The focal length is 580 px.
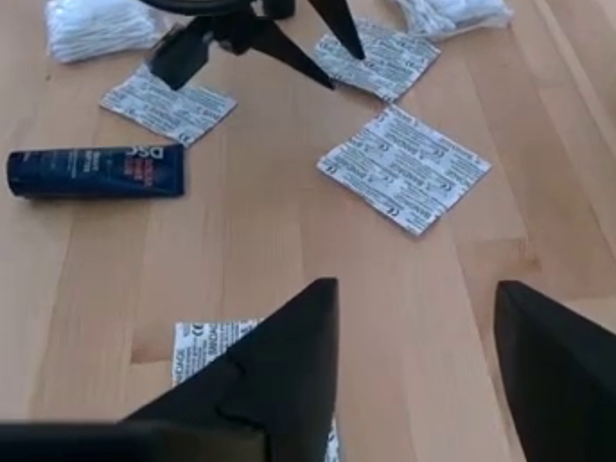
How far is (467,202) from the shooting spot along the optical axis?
14.54 inches

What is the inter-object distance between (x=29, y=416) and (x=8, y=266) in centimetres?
9.8

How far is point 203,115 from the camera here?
429 mm

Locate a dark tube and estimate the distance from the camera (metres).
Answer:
[96,171], 0.380 metres

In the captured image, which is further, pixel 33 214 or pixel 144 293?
pixel 33 214

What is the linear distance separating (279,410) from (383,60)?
42.6 centimetres

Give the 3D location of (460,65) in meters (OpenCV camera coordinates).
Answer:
(0.122, -0.132, 0.452)

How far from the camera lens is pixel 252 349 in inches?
3.02

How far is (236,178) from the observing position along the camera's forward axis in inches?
15.49

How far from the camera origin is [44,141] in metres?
0.425

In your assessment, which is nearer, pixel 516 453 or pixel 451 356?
pixel 516 453

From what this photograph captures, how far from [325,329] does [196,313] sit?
258 mm

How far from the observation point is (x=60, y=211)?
15.22 inches

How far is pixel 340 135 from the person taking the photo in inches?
16.24

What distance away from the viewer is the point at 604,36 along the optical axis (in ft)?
1.528

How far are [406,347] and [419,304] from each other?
0.091 feet

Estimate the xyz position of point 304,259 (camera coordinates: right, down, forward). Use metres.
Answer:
(-0.001, 0.017, 0.351)

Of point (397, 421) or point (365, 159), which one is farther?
point (365, 159)
